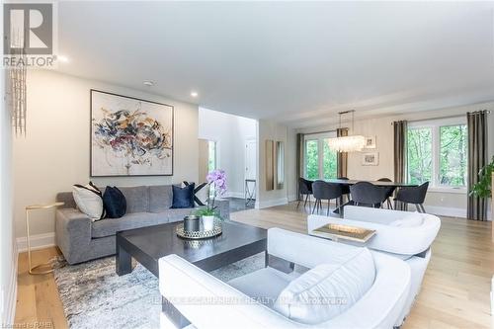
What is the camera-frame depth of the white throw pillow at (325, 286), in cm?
77.3
